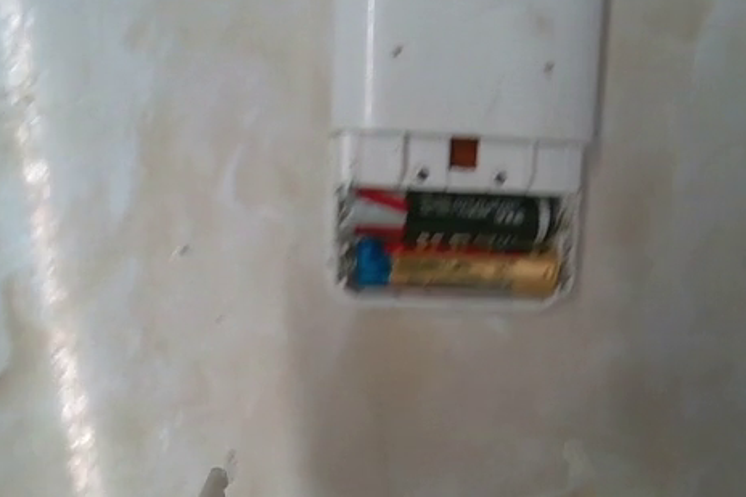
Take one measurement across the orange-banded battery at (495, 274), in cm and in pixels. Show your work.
Physical size ≈ 3.6 cm
Edges: (391, 273), (560, 276)
Size in the image = √((560 − 391)² + (276 − 273)²) = 169 px
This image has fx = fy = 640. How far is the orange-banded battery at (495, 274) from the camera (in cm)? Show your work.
Depth = focal length × physical size / size in the image = 640 × 3.6 / 169 = 13.6 cm
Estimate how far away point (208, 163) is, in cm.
13.5
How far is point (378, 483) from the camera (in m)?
0.15
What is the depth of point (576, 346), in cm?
14.9
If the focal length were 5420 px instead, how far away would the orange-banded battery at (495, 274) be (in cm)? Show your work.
Depth = focal length × physical size / size in the image = 5420 × 3.6 / 169 = 115.5 cm
